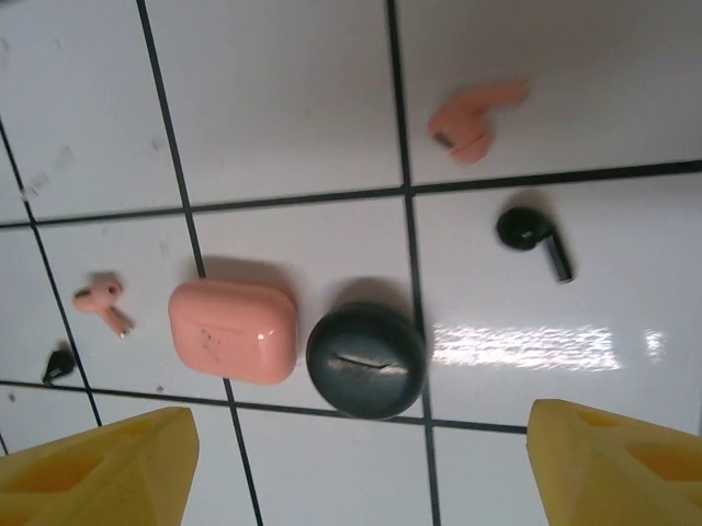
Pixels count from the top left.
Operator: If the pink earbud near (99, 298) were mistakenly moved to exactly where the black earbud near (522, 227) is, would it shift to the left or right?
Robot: right
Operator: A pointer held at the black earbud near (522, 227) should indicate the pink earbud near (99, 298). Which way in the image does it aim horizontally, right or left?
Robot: left
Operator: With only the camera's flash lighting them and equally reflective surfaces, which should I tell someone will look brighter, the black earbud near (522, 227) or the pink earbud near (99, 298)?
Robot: the black earbud
